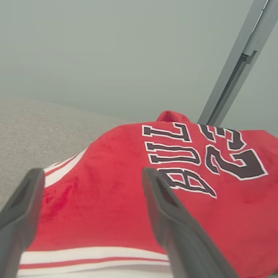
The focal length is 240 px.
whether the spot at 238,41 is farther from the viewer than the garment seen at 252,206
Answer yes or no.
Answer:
Yes.
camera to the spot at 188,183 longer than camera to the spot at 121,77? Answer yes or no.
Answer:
No.
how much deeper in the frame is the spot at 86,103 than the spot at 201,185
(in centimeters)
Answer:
46.6 cm.
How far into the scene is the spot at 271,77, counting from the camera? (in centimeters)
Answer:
71.8 cm.
